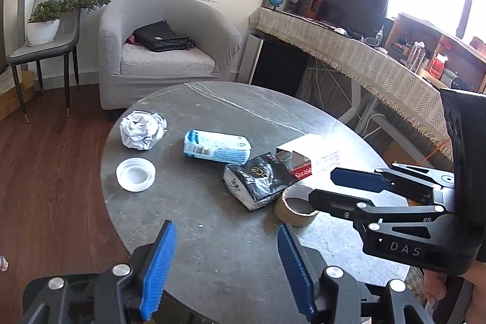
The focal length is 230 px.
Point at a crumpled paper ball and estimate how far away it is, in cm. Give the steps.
Location: (142, 129)
Edge pixels: (139, 150), (145, 111)
Span in pixels = √((145 - 139)² + (150 - 111)²) = 39 px
Actual span ≈ 4.5 cm
Distance from the camera = focal length · actual span / span in pixels = 230 · 4.5 / 39 = 26.5 cm
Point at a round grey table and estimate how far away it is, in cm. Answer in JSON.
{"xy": [228, 257], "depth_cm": 18.8}
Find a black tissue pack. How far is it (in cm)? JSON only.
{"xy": [258, 180], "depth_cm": 23.6}
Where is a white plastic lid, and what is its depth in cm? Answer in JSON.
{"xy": [135, 173], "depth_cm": 23.0}
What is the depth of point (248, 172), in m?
0.249
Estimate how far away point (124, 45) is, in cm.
108.3
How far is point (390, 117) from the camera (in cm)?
97.5
